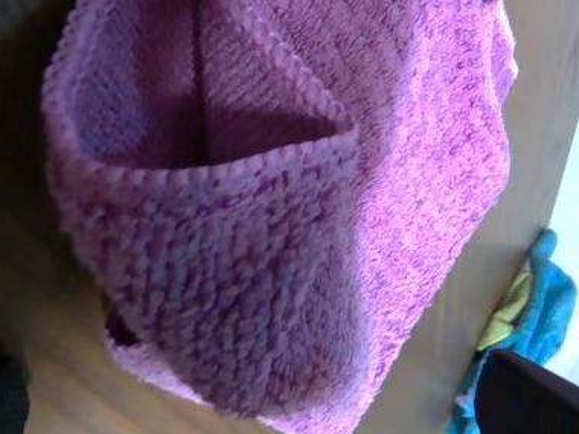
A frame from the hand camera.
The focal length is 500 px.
Measured from the camera, the farther of the surface at (288, 291) and the surface at (419, 0) is the surface at (419, 0).
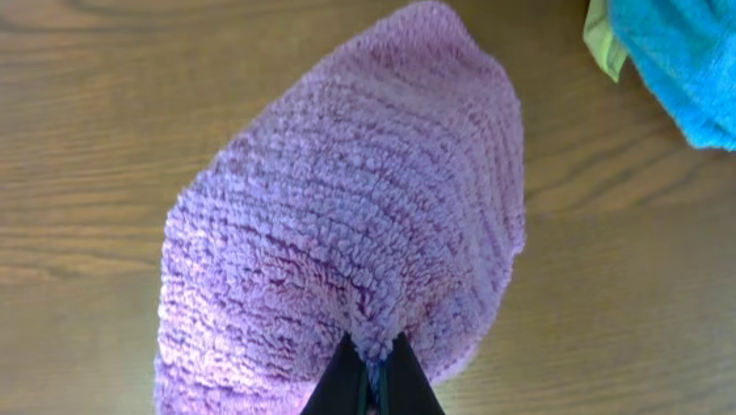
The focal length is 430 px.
Measured from the camera, the farther of the surface at (732, 55) and the surface at (8, 340) is the surface at (8, 340).
